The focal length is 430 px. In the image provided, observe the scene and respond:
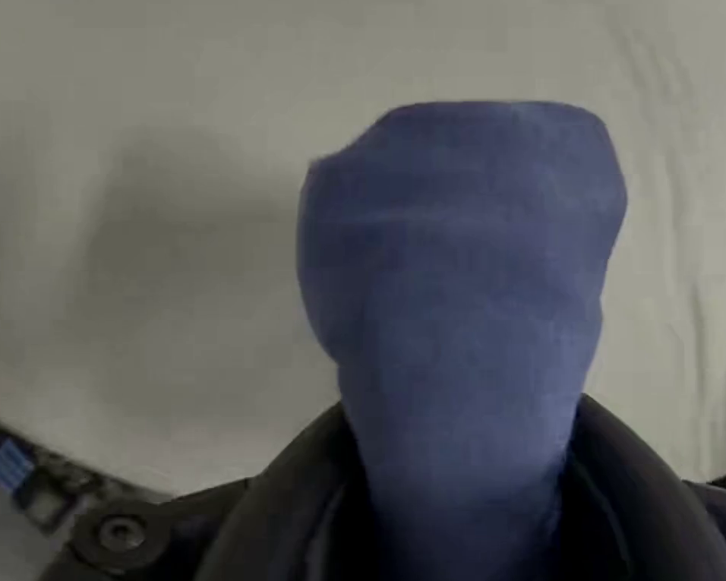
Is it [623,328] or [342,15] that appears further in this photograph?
[623,328]

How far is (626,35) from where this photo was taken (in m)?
0.313

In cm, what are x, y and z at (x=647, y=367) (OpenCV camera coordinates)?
(23.6, 8.1, 31.8)

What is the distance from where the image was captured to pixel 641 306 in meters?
0.311

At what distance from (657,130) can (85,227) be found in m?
0.453

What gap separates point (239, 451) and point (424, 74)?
24.0 centimetres

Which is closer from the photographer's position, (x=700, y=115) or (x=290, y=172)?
(x=290, y=172)

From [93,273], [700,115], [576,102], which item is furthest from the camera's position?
[700,115]

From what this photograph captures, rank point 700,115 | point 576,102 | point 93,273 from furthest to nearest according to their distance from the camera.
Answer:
point 700,115 > point 576,102 > point 93,273

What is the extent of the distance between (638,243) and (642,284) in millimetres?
35

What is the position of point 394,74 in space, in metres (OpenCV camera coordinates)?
(0.015, -0.127, 0.234)

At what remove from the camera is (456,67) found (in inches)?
9.78

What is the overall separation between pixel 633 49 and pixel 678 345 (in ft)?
0.989

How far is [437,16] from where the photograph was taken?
0.797ft

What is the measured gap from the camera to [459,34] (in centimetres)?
24.9

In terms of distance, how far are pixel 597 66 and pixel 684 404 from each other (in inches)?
13.72

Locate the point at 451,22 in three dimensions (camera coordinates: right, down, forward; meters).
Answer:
(0.054, -0.179, 0.246)

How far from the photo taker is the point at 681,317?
332 mm

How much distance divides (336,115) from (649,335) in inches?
12.24

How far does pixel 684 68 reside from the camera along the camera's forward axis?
353 millimetres

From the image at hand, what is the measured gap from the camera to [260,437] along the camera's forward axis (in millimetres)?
219

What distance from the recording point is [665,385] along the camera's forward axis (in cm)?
33.6
